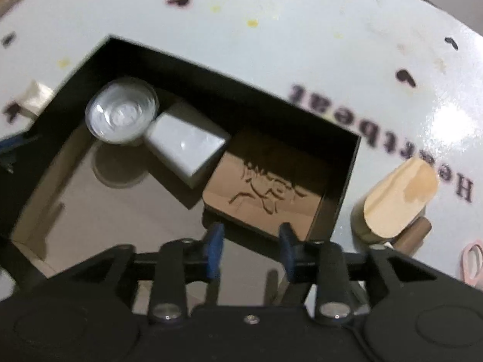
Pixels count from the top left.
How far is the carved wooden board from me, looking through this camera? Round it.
8 inches
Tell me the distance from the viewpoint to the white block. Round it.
8 inches
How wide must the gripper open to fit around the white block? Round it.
2 inches
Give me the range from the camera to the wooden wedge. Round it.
8 inches
